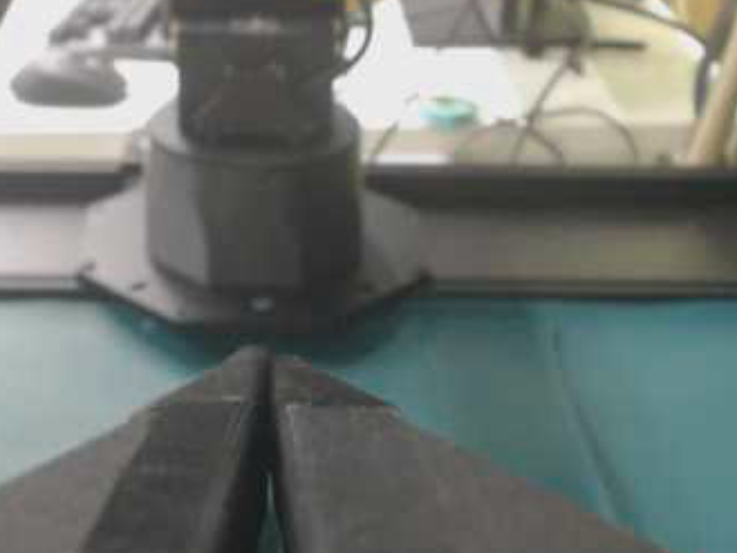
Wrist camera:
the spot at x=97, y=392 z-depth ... 71.0 cm
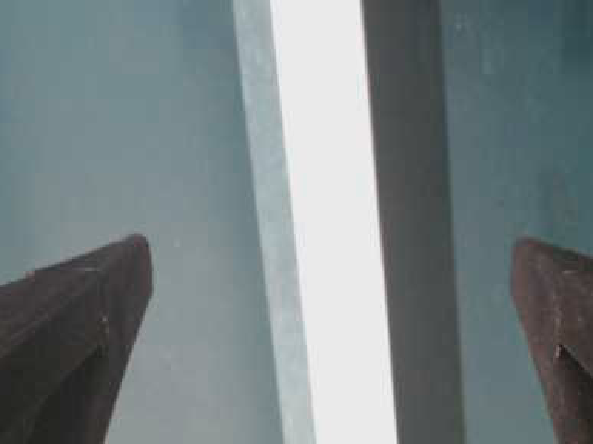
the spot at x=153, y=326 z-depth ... 23.2 cm
